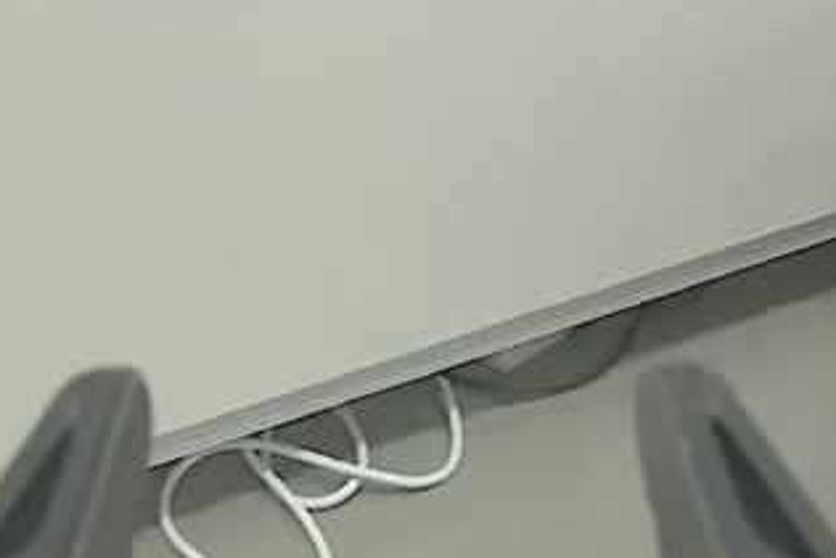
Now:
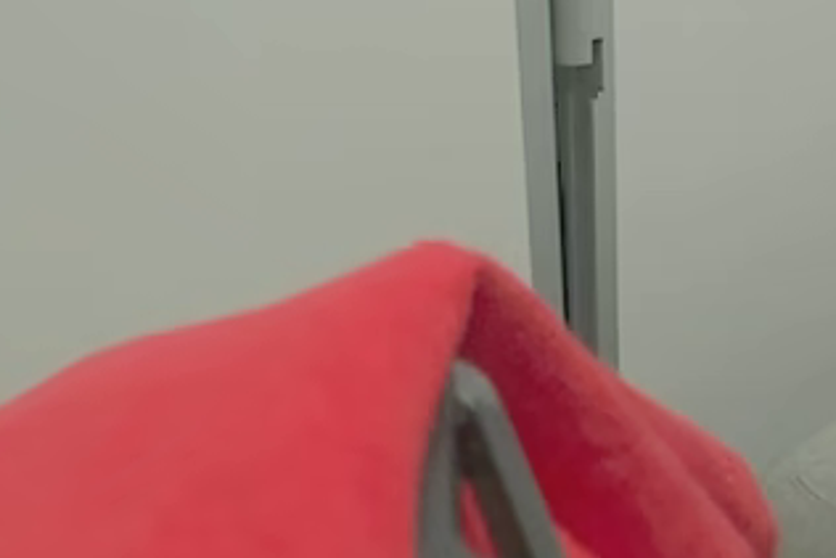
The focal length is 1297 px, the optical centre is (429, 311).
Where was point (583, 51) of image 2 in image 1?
out of view
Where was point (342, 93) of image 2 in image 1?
out of view
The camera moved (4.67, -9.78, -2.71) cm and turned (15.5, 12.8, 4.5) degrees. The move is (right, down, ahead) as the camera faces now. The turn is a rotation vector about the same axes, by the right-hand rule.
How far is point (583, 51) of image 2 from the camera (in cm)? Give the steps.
In image 1: out of view, so can't triangulate
Estimated depth ~ 81.5 cm
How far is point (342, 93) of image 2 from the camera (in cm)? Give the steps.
In image 1: out of view, so can't triangulate
Estimated depth ~ 72.2 cm
